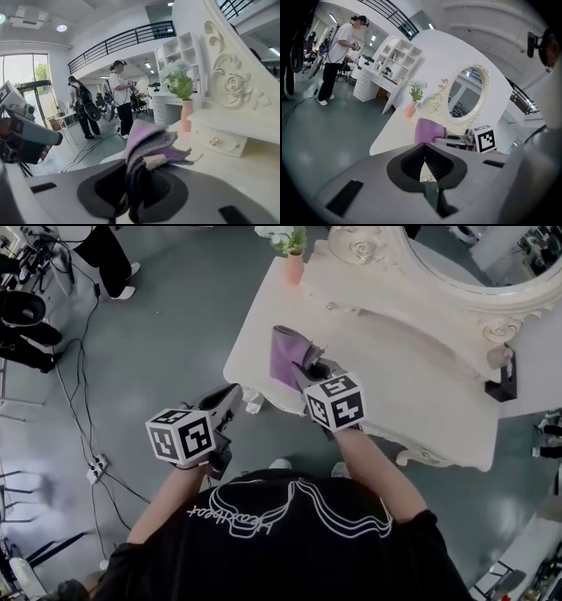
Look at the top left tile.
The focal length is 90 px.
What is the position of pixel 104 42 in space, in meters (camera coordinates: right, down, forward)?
(-1.584, -3.274, 3.169)

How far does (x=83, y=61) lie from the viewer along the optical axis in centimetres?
364.4

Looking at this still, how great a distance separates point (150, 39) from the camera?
2.960 m

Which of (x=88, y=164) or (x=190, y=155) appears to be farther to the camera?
(x=88, y=164)

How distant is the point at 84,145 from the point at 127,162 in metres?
2.190

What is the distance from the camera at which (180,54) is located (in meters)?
1.500

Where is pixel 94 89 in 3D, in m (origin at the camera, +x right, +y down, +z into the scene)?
(-2.872, -1.483, 4.902)

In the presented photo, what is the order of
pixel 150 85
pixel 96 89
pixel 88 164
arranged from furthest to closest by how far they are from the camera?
1. pixel 96 89
2. pixel 150 85
3. pixel 88 164

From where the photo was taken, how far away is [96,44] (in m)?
3.244

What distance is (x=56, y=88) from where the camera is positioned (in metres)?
3.285

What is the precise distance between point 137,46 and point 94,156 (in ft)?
12.990

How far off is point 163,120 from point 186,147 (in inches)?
65.56

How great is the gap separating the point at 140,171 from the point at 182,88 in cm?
29.8

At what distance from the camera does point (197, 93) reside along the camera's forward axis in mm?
1444

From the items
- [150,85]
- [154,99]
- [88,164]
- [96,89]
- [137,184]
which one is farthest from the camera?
[96,89]

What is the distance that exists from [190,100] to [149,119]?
7.744ft

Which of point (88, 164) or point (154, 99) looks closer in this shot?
point (88, 164)

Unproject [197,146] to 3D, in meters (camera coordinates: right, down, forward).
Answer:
(0.186, 0.110, 0.238)

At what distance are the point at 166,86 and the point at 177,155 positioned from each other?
2.305m

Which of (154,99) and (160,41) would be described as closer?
(154,99)

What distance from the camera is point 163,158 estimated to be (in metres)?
0.069

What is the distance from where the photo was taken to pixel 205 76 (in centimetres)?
133.7

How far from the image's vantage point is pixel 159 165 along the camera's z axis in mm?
69
